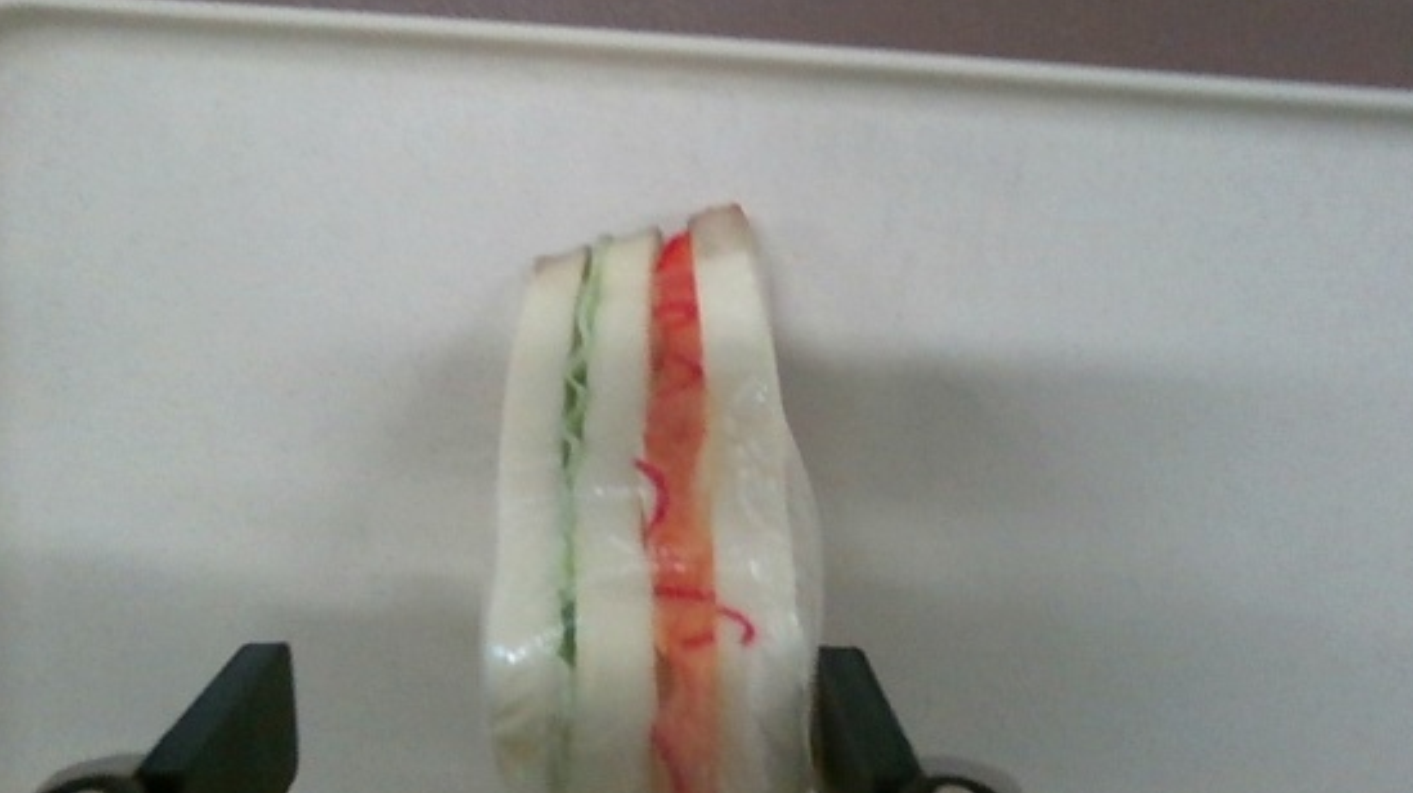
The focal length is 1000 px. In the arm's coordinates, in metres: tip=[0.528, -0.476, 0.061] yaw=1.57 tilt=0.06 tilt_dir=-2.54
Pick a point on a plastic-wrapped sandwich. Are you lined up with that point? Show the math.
Plastic-wrapped sandwich: at (655, 608)
Spot straight below the gripper: (560, 670)
Offset right in the image ≈ 0.016 m
Offset up in the image ≈ 0.018 m
Image right, in the arm's axes = (cos(yaw), sin(yaw)) = (cos(1.57), sin(1.57)) = (0.001, 1.000)
Image up, in the arm's axes = (-sin(yaw), cos(yaw)) = (-1.000, 0.001)
Move = offset right × image right + offset up × image up = 0.016 × (0.001, 1.000) + 0.018 × (-1.000, 0.001) = (-0.018, 0.016) m
Goal = tip + move = (0.528, -0.476) + (-0.018, 0.016) = (0.510, -0.460) m
Distance to move = √((-0.018)² + 0.016²) = 0.024 m
Lined up (within 0.02 m)? 0.024 ≥ 0.02, so no
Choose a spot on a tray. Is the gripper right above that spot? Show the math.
Tray: at (1118, 351)
Spot straight below the gripper: (560, 670)
Offset right in the image ≈ 0.114 m
Offset up in the image ≈ 0.045 m
Image right, in the arm's axes = (cos(yaw), sin(yaw)) = (cos(1.57), sin(1.57)) = (0.001, 1.000)
Image up, in the arm's axes = (-sin(yaw), cos(yaw)) = (-1.000, 0.001)
Move = offset right × image right + offset up × image up = 0.114 × (0.001, 1.000) + 0.045 × (-1.000, 0.001) = (-0.045, 0.114) m
Goal = tip + move = (0.528, -0.476) + (-0.045, 0.114) = (0.483, -0.362) m
Distance to move = √((-0.045)² + 0.114²) = 0.123 m
Lined up (within 0.02 m)? 0.123 ≥ 0.02, so no
